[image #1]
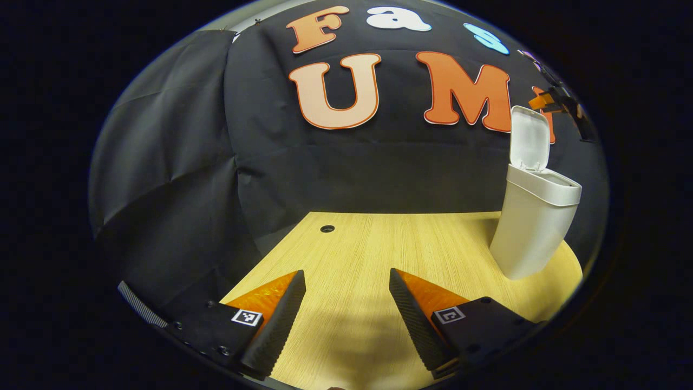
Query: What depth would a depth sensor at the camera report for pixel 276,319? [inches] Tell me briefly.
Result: The z-distance from the camera to pixel 276,319 is 2.6 inches.
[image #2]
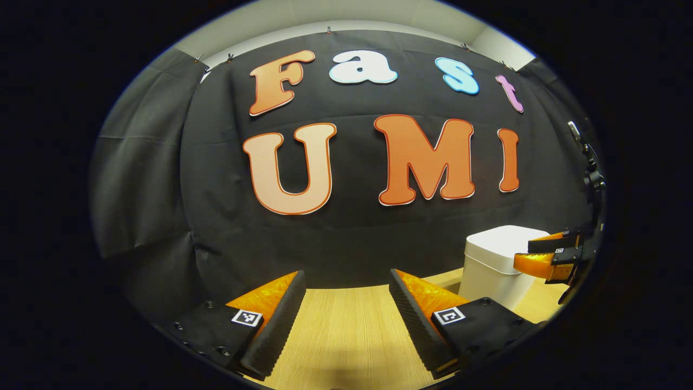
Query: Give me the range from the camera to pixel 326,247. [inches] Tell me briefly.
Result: The scene depth at pixel 326,247 is 20.9 inches.
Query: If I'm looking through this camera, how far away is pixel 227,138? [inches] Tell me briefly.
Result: Looking through the camera, pixel 227,138 is about 18.1 inches away.
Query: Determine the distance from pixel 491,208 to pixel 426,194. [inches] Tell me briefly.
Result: The Euclidean distance from pixel 491,208 to pixel 426,194 measures 12.5 inches.
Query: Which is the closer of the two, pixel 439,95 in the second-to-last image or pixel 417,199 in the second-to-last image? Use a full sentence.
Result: Looking at pixel 439,95 in the second-to-last image and pixel 417,199 in the second-to-last image, the camera sits closer to pixel 439,95 in the second-to-last image.
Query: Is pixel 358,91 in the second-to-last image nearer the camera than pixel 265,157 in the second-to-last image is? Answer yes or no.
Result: yes
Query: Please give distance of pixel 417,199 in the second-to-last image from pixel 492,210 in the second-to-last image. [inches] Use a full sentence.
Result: The distance from pixel 417,199 in the second-to-last image to pixel 492,210 in the second-to-last image is 14.5 inches.
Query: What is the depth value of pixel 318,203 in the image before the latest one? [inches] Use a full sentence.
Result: Seen from the camera, pixel 318,203 in the image before the latest one lies at a depth of 26.9 inches.
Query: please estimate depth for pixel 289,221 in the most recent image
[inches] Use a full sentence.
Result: The camera sees pixel 289,221 in the most recent image at a depth of 20.5 inches.
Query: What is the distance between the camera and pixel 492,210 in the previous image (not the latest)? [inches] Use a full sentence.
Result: Pixel 492,210 in the previous image (not the latest) sits 20.9 inches from the camera.
